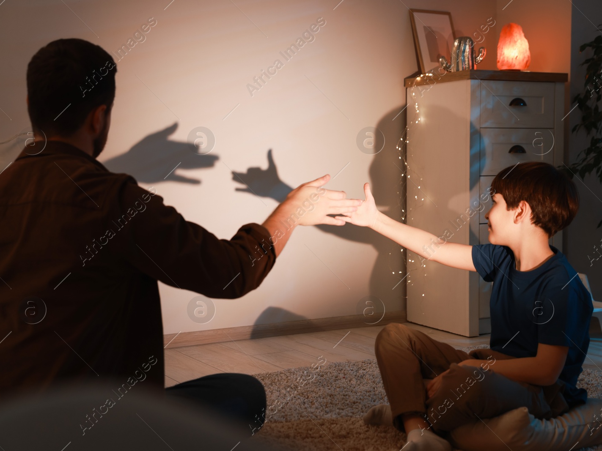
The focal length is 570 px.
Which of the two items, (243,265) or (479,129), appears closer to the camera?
(243,265)

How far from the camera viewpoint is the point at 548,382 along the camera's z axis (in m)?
1.45

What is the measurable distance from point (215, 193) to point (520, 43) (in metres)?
1.90

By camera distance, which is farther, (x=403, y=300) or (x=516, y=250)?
(x=403, y=300)

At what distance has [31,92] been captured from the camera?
34.7 inches

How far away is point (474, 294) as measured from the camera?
2.88m

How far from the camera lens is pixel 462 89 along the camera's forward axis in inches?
113

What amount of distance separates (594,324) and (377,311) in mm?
1186

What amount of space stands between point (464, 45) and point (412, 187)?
0.81 meters

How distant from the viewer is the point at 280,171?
9.66ft

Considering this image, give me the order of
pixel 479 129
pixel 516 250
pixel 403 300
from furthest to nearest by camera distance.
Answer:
1. pixel 403 300
2. pixel 479 129
3. pixel 516 250

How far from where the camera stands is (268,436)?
1.59m

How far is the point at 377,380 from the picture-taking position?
85.3 inches

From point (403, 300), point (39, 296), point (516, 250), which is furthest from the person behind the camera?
point (403, 300)

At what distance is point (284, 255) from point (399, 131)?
0.99m

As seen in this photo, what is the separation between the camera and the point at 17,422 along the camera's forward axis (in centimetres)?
35

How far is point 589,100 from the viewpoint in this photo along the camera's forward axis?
10.6ft

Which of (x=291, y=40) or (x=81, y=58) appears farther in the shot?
(x=291, y=40)

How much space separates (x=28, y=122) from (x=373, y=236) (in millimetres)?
1854

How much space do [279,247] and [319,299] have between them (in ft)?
6.99

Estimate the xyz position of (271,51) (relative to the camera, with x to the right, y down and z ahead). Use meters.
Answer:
(-0.15, -0.88, 2.87)

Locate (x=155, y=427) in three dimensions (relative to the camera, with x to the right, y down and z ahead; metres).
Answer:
(-0.09, 0.13, 0.36)

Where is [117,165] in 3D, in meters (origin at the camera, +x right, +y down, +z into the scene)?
(-0.83, -0.28, 2.56)
